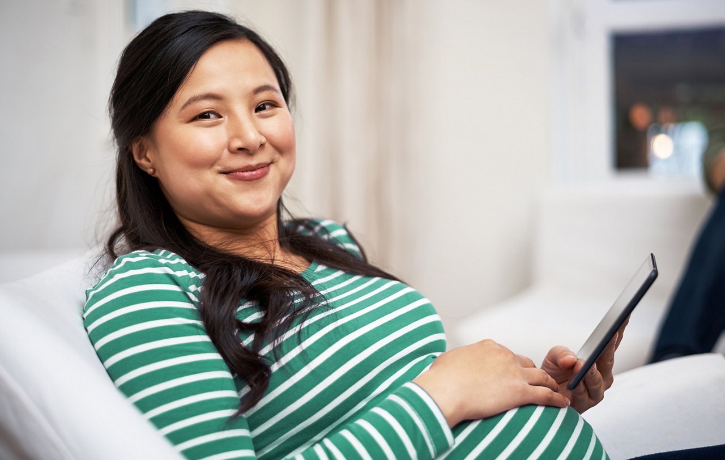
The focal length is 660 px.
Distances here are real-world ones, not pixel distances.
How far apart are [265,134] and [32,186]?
6.43ft

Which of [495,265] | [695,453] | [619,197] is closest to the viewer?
[695,453]

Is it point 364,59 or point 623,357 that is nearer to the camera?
point 623,357

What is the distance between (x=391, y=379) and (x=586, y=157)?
93.0 inches

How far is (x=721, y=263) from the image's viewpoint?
72.6 inches

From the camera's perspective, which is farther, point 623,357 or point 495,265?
point 495,265

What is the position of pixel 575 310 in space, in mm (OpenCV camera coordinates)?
(726, 273, 2246)

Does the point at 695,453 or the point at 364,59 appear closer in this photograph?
the point at 695,453

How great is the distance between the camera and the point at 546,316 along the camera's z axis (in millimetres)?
2133

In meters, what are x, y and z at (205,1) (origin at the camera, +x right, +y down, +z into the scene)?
(-0.64, -0.92, 2.67)

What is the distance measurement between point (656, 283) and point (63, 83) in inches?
94.5

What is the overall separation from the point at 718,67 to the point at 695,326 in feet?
4.98

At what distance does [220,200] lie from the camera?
3.02 ft

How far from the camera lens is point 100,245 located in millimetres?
1140

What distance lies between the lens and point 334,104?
284 centimetres

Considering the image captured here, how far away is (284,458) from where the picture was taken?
758 millimetres

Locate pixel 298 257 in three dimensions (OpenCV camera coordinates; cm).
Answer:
(-10, 4, 107)

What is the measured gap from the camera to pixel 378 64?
2.82 m

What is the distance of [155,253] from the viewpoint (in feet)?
2.90

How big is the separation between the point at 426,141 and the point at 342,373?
2267 mm

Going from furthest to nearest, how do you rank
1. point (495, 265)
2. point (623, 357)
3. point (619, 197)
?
point (495, 265) → point (619, 197) → point (623, 357)

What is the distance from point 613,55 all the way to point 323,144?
134cm

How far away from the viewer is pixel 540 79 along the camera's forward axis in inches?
112
